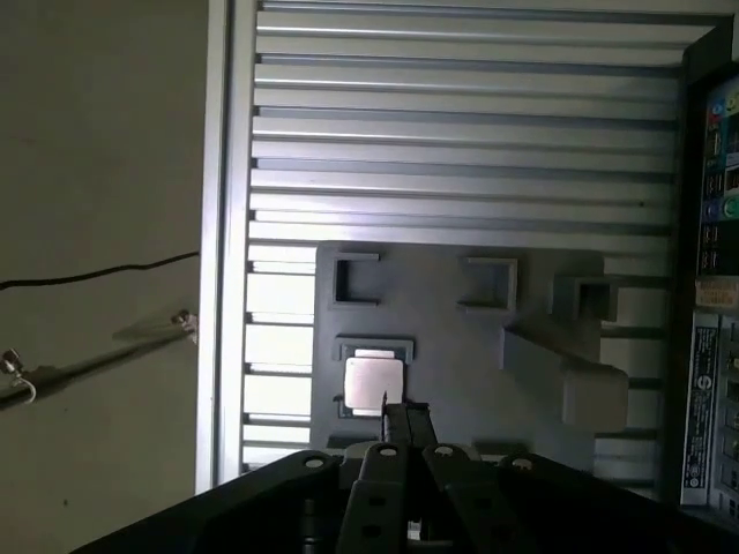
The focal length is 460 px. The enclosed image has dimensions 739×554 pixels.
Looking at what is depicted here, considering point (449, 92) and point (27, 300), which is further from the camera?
point (27, 300)

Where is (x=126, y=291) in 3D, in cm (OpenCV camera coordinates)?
(-63.4, 2.3, 117.7)

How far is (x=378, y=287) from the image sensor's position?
0.343m

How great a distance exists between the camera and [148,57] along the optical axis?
1.157m

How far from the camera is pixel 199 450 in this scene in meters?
0.355

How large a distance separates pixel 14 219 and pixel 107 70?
45.6 centimetres

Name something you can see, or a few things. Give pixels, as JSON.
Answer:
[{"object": "thin dark cable", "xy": [88, 276]}]

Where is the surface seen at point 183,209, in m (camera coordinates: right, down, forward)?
(-0.482, -0.188, 1.169)

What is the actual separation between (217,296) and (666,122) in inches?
14.43

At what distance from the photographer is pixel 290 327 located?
1.156 feet

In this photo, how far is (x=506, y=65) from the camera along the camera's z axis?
343mm

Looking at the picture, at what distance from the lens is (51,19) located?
1161mm

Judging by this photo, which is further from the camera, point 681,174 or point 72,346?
point 72,346

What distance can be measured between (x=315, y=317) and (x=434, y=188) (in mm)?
133

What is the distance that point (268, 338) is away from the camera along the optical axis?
353 mm

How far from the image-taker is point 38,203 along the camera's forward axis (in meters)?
1.171

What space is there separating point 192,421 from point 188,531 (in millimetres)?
1235
